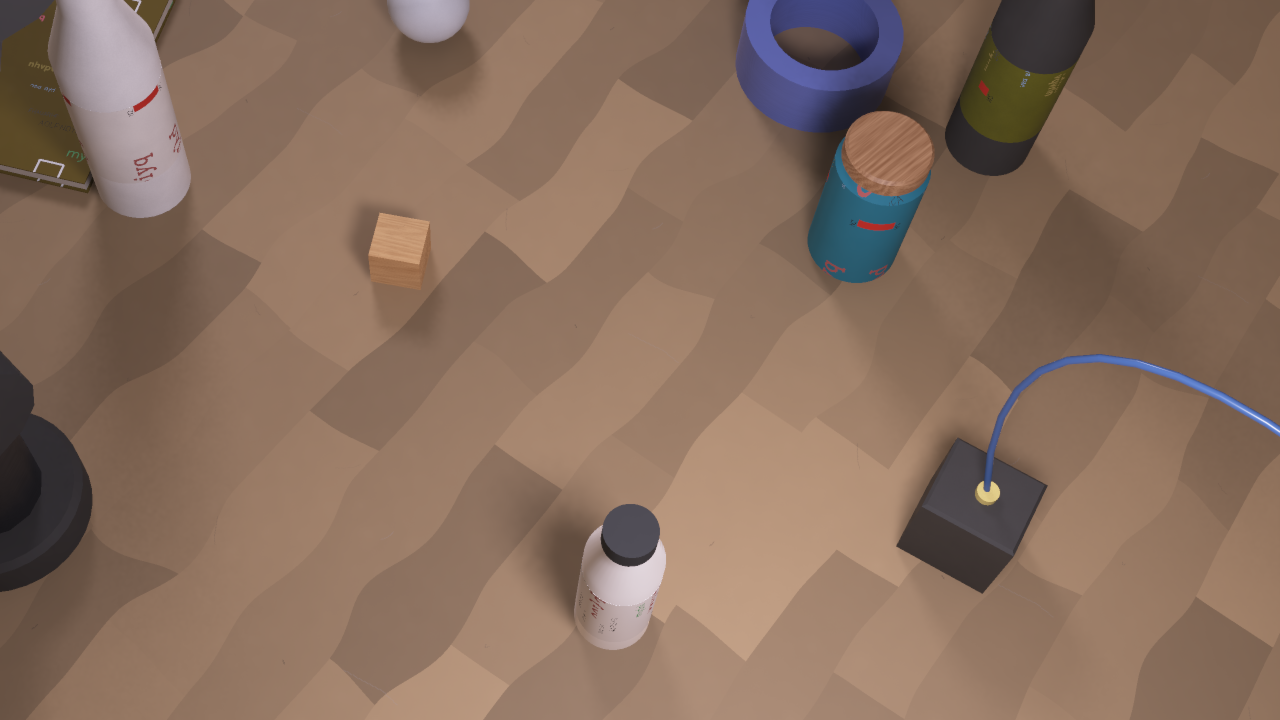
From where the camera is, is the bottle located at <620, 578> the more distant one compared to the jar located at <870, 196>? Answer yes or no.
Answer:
No.
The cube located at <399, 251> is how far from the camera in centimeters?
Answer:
101.7 cm.
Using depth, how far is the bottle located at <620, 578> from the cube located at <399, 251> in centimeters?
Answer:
28.4 cm.
